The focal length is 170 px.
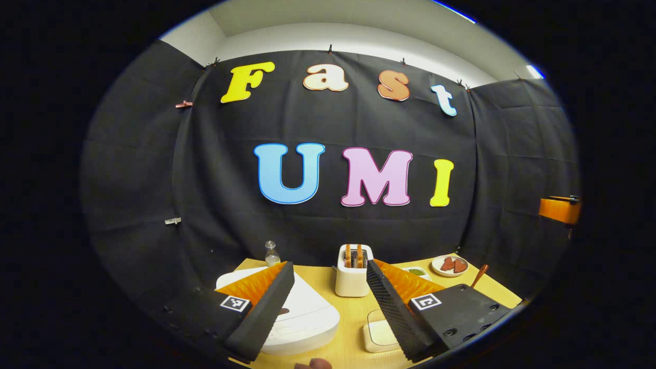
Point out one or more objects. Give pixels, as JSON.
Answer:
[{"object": "rice cooker", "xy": [298, 320]}]

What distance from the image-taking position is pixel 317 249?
2.600 ft

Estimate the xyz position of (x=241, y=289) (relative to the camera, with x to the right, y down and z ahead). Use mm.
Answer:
(-57, 80, 80)

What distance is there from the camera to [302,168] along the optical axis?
0.761m

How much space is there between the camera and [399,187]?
78.0cm

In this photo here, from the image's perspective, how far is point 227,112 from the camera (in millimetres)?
702

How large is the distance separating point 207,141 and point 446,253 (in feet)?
5.279

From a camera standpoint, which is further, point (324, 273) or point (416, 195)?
point (416, 195)

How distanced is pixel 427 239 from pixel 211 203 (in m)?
1.216

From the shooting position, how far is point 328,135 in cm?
76.2

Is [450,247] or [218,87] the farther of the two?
[450,247]

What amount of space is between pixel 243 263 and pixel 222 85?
44.65 inches

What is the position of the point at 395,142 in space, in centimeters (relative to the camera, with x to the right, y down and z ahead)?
(33.2, -23.8, 76.3)

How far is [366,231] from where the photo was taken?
792mm

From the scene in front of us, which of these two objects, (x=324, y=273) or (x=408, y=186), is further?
(x=408, y=186)

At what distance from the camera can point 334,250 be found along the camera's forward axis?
0.795m

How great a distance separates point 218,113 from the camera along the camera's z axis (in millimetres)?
696

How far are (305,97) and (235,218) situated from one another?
777 millimetres
